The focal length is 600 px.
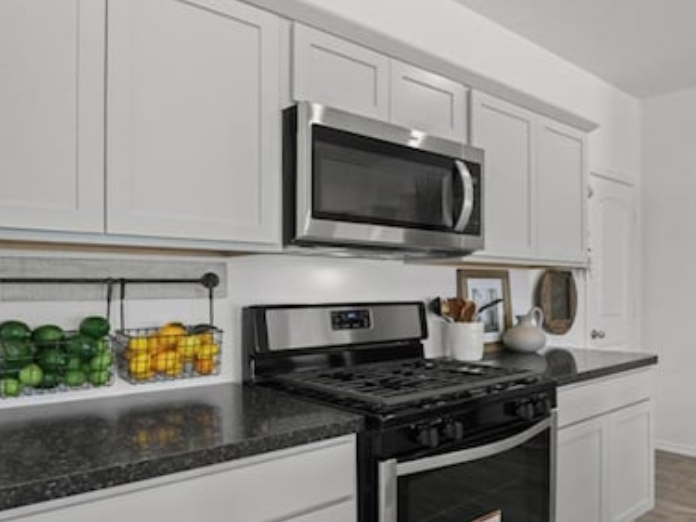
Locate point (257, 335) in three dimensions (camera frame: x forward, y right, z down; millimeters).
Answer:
(1997, -298, 246)

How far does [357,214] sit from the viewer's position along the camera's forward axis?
1.92m

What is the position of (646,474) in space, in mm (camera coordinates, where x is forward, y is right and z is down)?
(2803, 1424, 1017)

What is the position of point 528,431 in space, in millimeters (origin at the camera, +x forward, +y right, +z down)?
(1940, 589, 558)

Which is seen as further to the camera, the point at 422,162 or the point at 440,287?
the point at 440,287

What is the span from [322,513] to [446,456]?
402 millimetres

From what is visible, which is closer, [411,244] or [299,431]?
[299,431]

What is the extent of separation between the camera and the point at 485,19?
319 cm

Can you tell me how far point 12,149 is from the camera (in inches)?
53.2

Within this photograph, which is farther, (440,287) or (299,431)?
(440,287)

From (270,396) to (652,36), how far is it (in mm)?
2976

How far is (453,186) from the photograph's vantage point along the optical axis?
2.22 meters

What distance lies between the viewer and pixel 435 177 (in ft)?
7.14

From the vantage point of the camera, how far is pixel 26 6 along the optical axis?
4.53 ft

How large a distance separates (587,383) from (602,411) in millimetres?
191

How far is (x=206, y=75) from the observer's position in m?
1.66

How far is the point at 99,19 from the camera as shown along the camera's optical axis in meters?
1.48

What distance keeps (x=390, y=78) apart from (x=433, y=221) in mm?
519

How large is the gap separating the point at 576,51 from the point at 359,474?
303cm

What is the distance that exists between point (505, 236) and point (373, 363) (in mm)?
797

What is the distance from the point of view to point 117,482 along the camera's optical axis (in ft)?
3.69

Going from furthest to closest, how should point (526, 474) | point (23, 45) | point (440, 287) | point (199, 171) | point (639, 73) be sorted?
point (639, 73) > point (440, 287) > point (526, 474) > point (199, 171) > point (23, 45)

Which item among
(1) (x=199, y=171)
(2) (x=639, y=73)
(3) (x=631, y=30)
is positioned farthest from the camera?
(2) (x=639, y=73)
